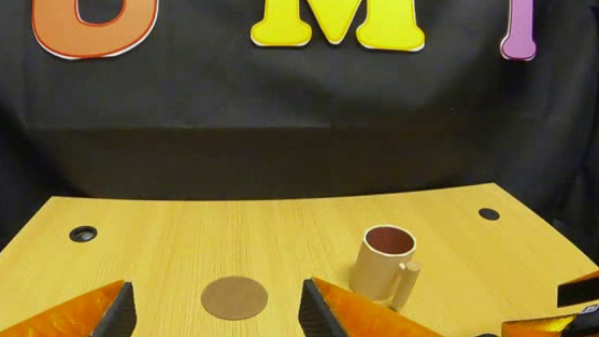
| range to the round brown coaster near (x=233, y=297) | 442 mm |
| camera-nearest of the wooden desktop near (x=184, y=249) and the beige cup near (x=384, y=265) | the beige cup |
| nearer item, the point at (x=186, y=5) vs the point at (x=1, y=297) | the point at (x=1, y=297) |
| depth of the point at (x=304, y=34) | 552 mm |
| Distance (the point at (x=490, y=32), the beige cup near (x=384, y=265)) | 570 mm |
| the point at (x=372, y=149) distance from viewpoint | 684 mm |
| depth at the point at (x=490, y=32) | 597 mm |
